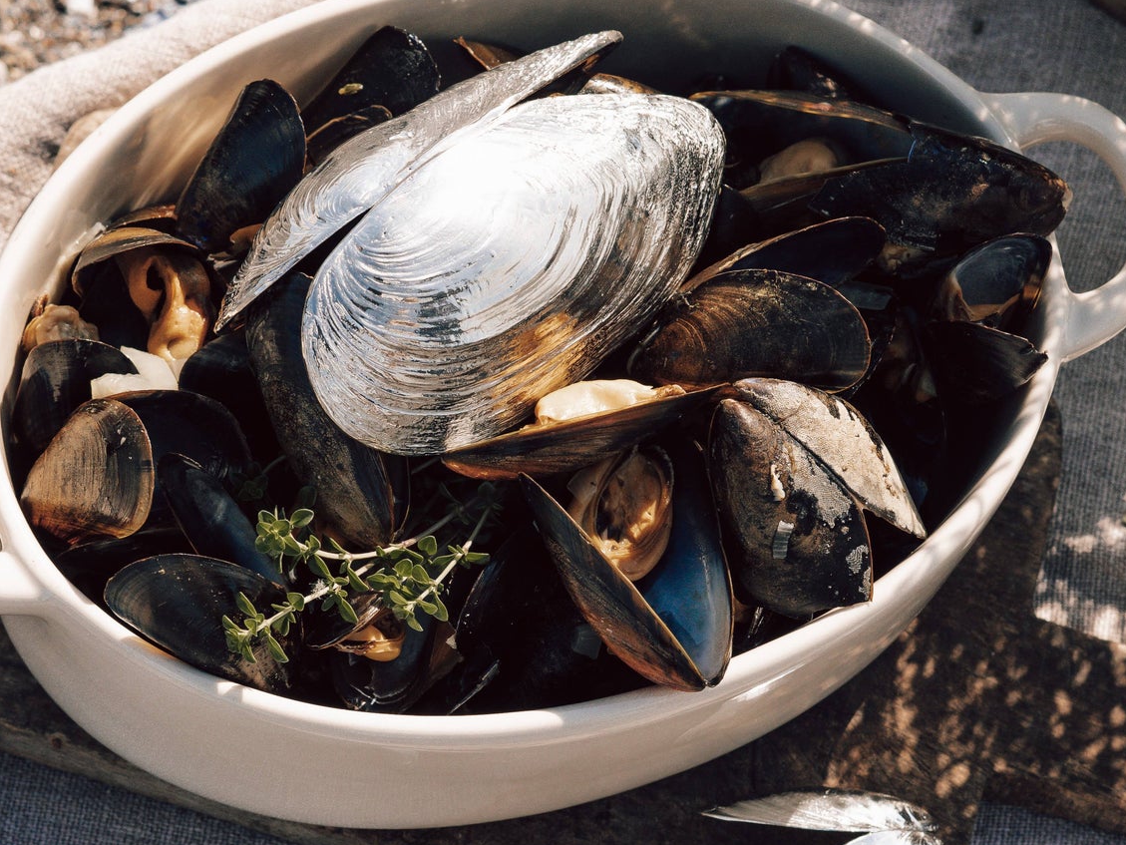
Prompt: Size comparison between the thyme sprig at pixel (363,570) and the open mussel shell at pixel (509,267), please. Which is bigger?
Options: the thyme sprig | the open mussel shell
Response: the open mussel shell

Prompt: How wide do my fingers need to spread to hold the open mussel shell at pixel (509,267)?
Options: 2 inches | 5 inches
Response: 2 inches

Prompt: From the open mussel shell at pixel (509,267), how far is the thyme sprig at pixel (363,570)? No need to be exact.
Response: 3 inches

